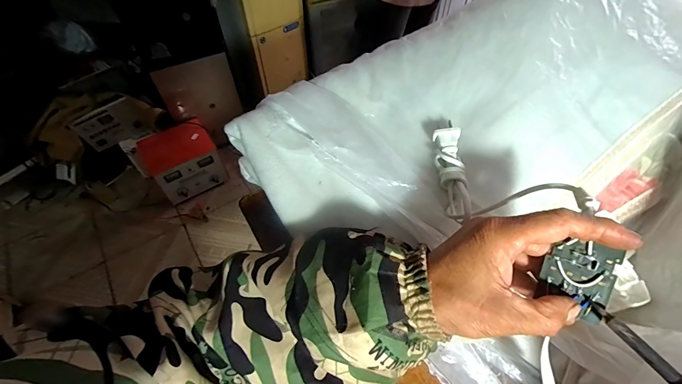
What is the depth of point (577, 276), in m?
0.227
